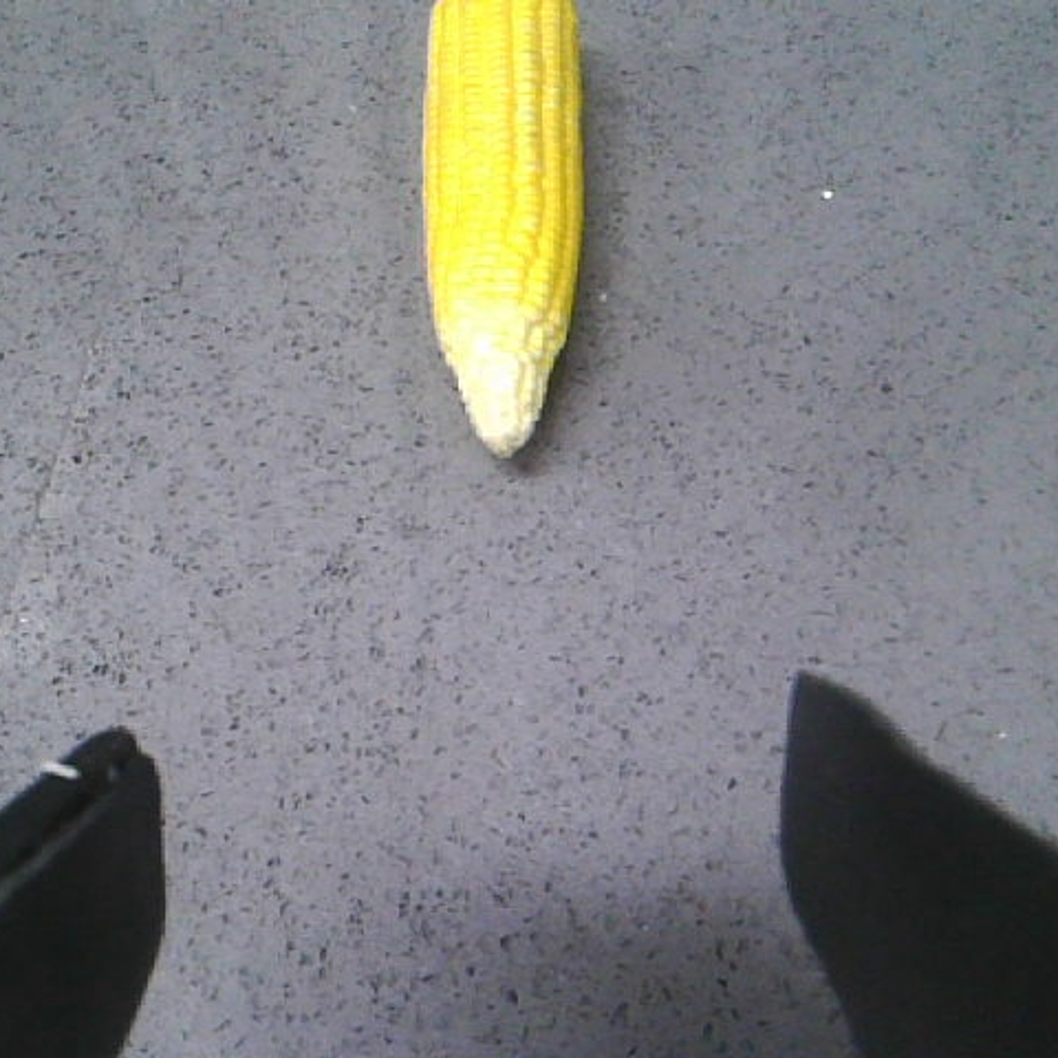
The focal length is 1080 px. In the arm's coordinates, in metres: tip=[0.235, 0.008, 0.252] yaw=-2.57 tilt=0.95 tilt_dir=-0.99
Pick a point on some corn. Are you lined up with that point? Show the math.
Corn: at (501, 148)
Where the gripper would land if it went straight down: (500, 1021)
Gap right in the image ≈ 0.009 m
Gap up in the image ≈ 0.219 m
Image right, in the arm's axes = (cos(yaw), sin(yaw)) = (cos(-2.57), sin(-2.57)) = (-0.841, -0.541)
Image up, in the arm's axes = (-sin(yaw), cos(yaw)) = (0.541, -0.841)
Move = gap right × image right + gap up × image up = 0.009 × (-0.841, -0.541) + 0.219 × (0.541, -0.841) = (0.111, -0.189) m
Goal = tip + move = (0.235, 0.008) + (0.111, -0.189) = (0.346, -0.181) m
Length of the move = √(0.111² + (-0.189)²) = 0.219 m
Lined up (within 0.02 m)? 0.219 ≥ 0.02, so no
